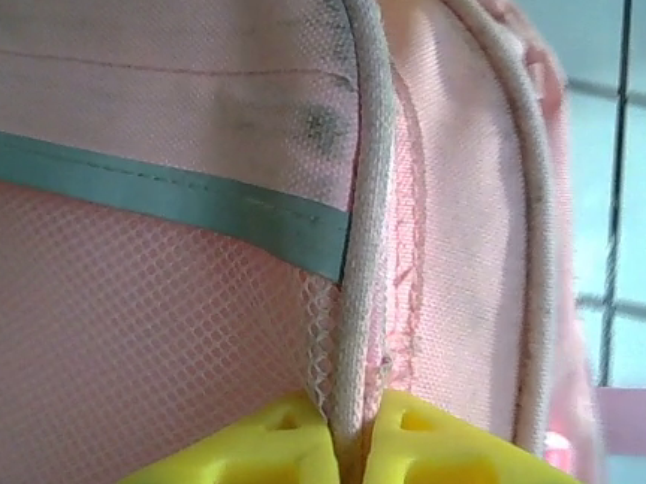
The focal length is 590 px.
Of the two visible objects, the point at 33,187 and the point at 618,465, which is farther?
the point at 618,465

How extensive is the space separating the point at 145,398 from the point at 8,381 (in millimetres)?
26

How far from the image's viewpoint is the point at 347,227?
8.1 cm

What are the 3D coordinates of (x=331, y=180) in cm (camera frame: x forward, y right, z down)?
(8.3, 0.1, -0.9)

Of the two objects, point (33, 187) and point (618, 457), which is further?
point (618, 457)

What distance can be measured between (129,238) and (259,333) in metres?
0.032

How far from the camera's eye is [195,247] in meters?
0.105

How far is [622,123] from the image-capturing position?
0.267m

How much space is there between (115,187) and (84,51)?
3.0 cm

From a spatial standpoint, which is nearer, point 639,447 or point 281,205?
point 281,205

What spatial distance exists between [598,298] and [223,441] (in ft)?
0.693

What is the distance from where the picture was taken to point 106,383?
105 millimetres

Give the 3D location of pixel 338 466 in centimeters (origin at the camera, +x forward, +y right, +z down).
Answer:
(7.6, 0.2, 2.8)

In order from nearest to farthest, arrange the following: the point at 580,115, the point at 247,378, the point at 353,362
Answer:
the point at 353,362 → the point at 247,378 → the point at 580,115

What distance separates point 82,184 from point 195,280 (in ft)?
0.099

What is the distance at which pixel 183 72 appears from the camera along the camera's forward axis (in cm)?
11.0

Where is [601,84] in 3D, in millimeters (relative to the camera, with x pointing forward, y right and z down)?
(272, 131, -74)

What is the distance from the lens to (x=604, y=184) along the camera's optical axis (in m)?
0.259

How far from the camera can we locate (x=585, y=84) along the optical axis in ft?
0.891

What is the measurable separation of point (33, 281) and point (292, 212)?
5.8cm

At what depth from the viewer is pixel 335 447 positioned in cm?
7.7

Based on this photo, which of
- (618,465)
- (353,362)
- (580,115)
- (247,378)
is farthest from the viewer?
(580,115)

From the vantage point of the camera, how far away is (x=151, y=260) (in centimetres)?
10.7
